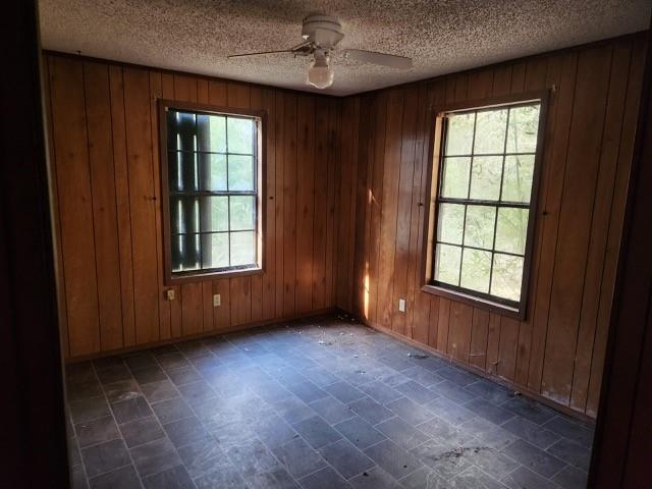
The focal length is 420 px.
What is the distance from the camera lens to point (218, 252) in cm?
402

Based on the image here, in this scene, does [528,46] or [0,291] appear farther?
[528,46]

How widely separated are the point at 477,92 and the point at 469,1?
1.27 metres

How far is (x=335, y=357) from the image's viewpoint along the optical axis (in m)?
3.62

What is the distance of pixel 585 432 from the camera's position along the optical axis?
259 centimetres

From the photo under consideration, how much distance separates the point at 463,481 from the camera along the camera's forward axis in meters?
2.13

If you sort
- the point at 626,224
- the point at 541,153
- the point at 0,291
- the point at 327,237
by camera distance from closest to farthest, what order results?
the point at 0,291 < the point at 626,224 < the point at 541,153 < the point at 327,237

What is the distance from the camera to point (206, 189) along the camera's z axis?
384cm

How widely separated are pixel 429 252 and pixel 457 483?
196 cm

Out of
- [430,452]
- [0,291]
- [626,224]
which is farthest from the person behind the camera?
[430,452]

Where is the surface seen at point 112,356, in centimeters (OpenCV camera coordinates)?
(-181, 95, 353)

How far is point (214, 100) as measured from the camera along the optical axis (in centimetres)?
374

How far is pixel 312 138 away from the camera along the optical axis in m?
4.39

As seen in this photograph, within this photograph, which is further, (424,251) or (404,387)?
(424,251)

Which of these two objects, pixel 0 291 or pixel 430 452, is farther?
pixel 430 452

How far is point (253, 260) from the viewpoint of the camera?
426cm

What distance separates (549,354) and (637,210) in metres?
2.19

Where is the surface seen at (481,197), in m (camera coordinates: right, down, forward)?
(1.22, -0.37, 3.27)

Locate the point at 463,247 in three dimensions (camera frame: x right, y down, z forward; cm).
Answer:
(113, 2, 344)

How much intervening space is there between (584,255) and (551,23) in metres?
1.39

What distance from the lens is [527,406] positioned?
288 centimetres

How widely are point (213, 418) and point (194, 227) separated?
1794 millimetres

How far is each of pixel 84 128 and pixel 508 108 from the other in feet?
10.5
